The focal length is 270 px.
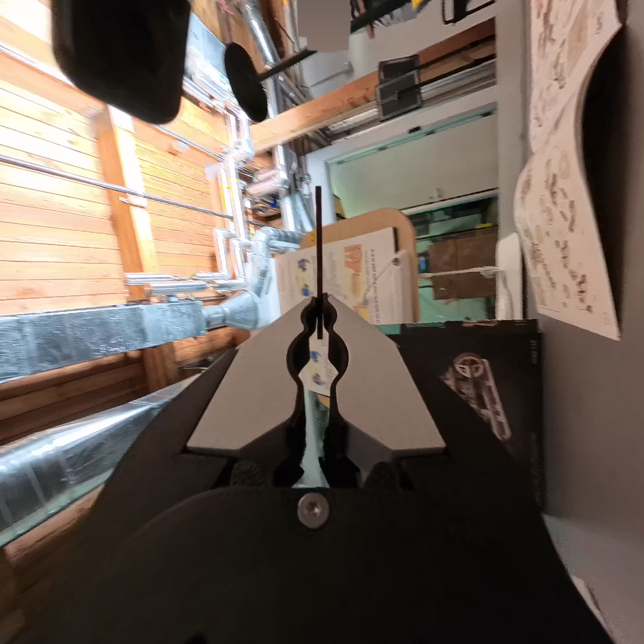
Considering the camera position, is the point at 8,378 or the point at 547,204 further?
the point at 8,378

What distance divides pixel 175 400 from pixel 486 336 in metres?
0.289

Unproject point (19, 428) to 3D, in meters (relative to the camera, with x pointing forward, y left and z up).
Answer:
(1.828, 2.048, -0.721)

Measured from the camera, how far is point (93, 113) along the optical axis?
2.226 m

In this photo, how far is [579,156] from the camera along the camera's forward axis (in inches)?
5.45

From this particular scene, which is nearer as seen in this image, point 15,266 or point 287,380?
point 287,380

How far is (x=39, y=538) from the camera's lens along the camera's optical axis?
1889mm

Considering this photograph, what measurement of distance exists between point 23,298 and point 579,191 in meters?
2.804

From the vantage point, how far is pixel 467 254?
240.5cm

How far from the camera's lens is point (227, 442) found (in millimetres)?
66

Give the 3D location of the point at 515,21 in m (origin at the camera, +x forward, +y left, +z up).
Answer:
(0.304, -0.218, 0.338)

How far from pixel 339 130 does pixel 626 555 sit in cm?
531.8

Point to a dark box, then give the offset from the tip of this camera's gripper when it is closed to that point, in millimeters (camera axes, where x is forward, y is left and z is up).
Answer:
(481, 390), offset (130, -167, -86)

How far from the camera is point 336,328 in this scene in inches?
4.17

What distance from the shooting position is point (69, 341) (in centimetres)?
159.6

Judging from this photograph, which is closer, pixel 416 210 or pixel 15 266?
pixel 15 266

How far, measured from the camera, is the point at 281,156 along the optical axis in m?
3.143

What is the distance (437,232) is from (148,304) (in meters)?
3.744
